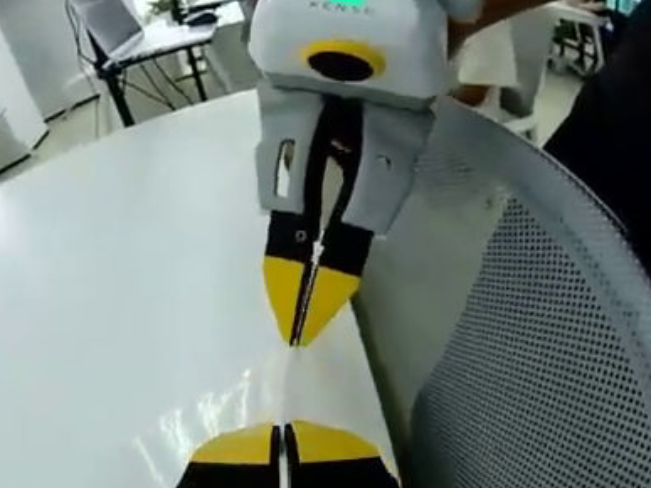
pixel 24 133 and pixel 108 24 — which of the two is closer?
pixel 108 24

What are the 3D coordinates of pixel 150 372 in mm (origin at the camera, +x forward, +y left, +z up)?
(274, 152, -114)

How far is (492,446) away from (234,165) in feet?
1.52

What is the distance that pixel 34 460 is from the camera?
202 millimetres

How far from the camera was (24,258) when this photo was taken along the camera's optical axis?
16.27 inches

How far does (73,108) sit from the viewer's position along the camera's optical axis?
3668 millimetres

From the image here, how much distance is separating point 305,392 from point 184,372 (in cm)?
10.7

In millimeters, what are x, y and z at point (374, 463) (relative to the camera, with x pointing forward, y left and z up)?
(74, -13, -52)

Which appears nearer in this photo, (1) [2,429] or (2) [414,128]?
(2) [414,128]

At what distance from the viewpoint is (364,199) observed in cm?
15.4

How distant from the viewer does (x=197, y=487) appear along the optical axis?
0.203 feet

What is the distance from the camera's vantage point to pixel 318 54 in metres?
0.10

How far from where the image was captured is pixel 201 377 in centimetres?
27.0

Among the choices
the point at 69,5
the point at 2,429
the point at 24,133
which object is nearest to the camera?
the point at 2,429

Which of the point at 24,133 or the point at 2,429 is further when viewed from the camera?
the point at 24,133

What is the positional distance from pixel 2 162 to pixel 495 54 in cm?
469.2

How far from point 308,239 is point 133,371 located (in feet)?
0.75

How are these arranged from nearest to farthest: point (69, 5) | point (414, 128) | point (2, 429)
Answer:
point (414, 128) → point (2, 429) → point (69, 5)

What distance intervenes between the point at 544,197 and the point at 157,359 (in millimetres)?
328

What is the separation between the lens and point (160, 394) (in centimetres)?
25.9

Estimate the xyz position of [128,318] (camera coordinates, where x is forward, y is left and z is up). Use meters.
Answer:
(0.319, 0.198, -0.076)

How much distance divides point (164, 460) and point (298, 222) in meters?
0.21

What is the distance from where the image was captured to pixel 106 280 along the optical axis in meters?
0.36
